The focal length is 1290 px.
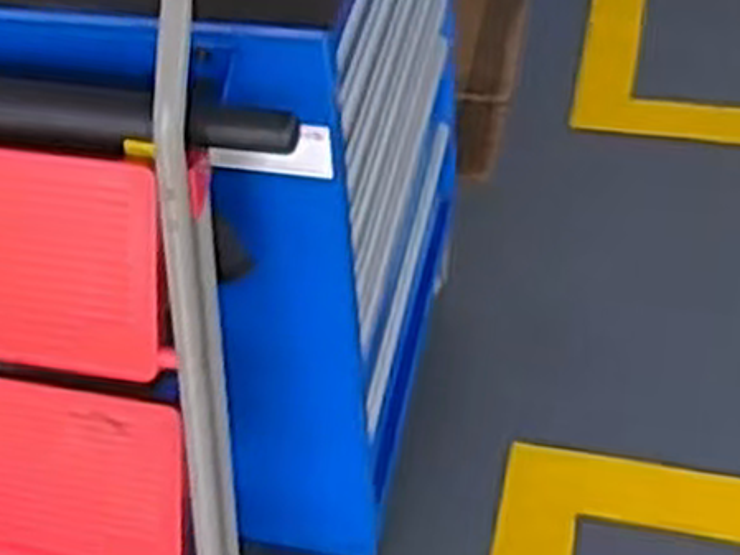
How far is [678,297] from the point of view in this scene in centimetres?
228.6

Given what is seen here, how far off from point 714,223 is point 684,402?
0.31 meters

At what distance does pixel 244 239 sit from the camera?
118.2 cm

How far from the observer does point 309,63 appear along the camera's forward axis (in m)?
1.08

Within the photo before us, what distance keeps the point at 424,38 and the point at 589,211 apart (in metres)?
0.84

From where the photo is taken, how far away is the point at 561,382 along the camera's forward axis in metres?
2.33

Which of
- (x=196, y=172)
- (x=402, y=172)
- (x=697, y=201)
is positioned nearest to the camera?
(x=196, y=172)

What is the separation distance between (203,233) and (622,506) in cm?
94.1

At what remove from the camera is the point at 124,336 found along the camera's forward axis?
1.07 meters

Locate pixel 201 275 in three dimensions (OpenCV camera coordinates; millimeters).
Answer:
(-139, -2, 1058)

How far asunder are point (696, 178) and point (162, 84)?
1484mm

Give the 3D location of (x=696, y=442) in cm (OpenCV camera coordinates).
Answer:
(55.0, 27.4, 227.0)

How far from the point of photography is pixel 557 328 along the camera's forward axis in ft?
7.64

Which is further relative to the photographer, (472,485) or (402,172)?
(472,485)

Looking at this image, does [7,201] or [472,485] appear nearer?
[7,201]

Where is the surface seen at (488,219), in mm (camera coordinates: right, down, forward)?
(209, -106, 2316)

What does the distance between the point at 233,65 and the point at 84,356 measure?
0.28 meters

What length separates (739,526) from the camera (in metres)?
1.80

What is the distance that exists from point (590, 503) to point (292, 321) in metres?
0.71

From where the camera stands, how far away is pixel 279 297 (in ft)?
4.00

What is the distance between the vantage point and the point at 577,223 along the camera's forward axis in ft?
7.55

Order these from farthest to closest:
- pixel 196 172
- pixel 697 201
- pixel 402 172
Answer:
pixel 697 201 > pixel 402 172 > pixel 196 172

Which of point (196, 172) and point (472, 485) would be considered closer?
point (196, 172)
